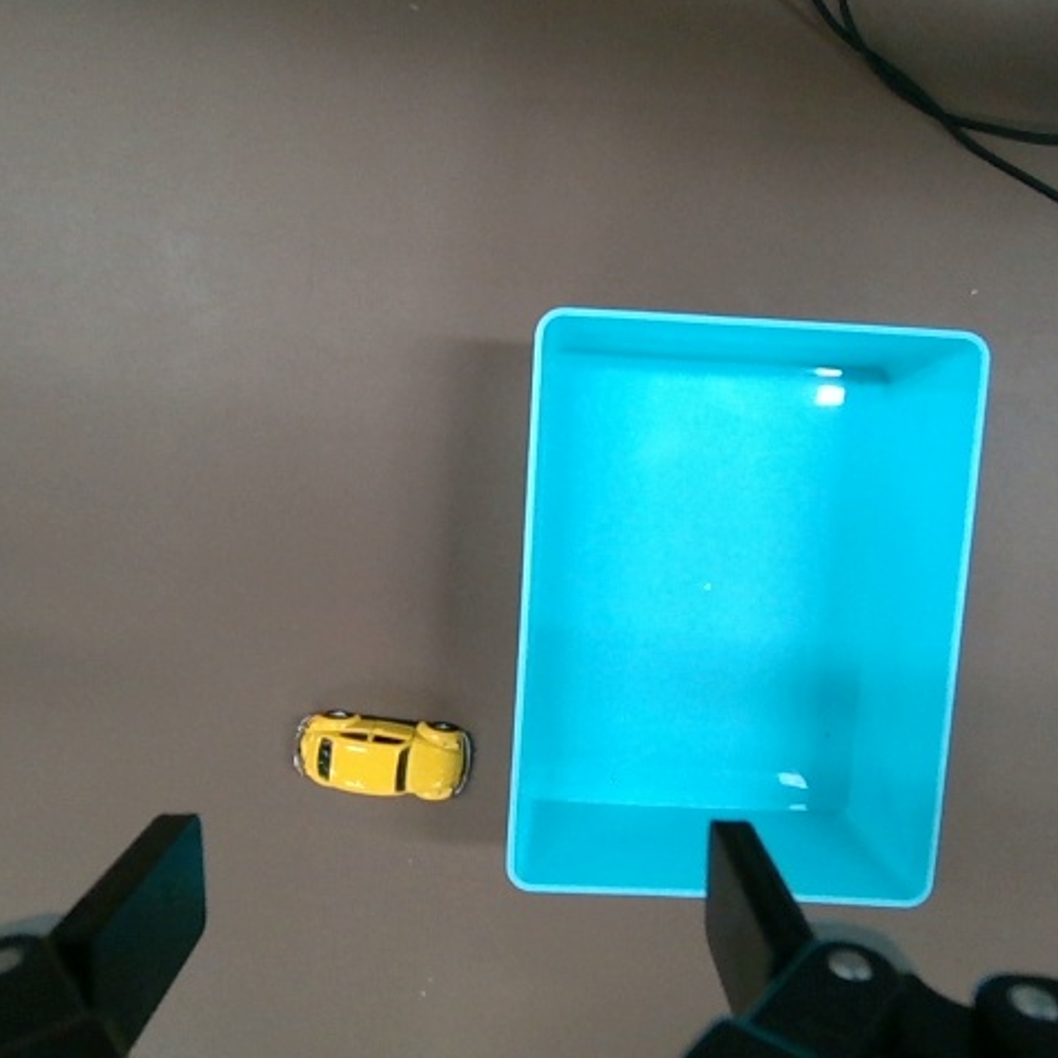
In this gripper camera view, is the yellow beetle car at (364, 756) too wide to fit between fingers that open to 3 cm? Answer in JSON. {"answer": true}
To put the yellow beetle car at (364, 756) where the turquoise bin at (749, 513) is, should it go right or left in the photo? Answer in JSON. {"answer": "right"}
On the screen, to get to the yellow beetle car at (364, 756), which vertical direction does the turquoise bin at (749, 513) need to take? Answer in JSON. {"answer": "down"}
